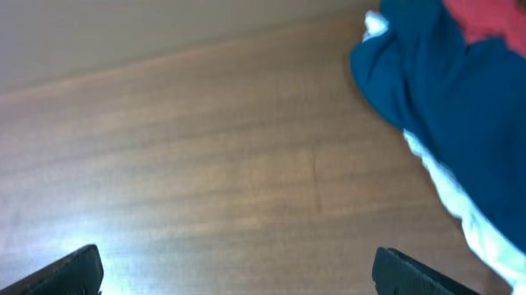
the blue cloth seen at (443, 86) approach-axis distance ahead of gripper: 0.267 meters
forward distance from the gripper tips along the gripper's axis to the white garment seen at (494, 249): 0.138 meters
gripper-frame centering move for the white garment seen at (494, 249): right 0.239 meters; down 0.122 meters
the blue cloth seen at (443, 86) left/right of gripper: right
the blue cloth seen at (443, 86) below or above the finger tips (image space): above
